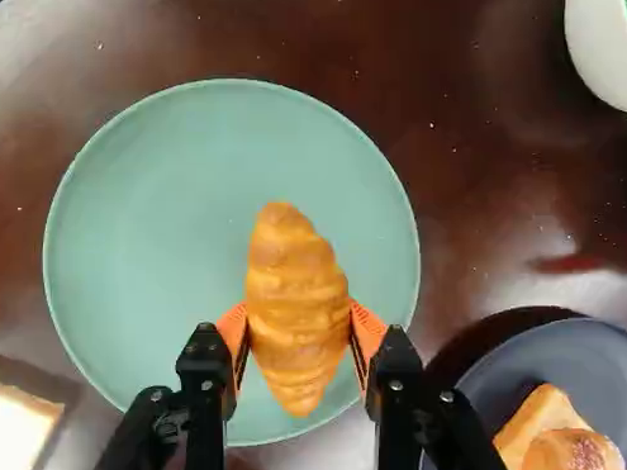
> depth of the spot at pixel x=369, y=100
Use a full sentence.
In camera coordinates, the spot at pixel x=369, y=100 has a depth of 0.227 metres.
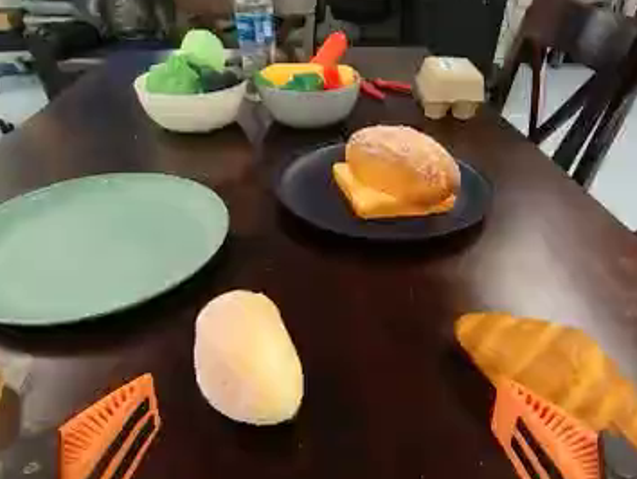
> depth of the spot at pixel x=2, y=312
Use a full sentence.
In camera coordinates, the spot at pixel x=2, y=312 has a depth of 0.331 metres.
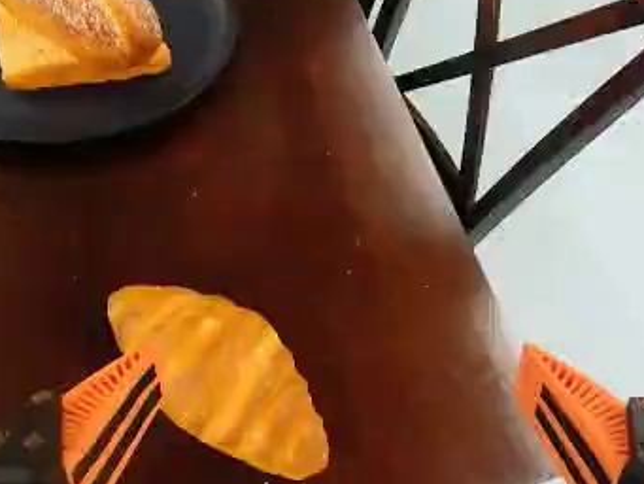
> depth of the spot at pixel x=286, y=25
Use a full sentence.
In camera coordinates, the spot at pixel x=286, y=25 has a depth of 0.405 metres.
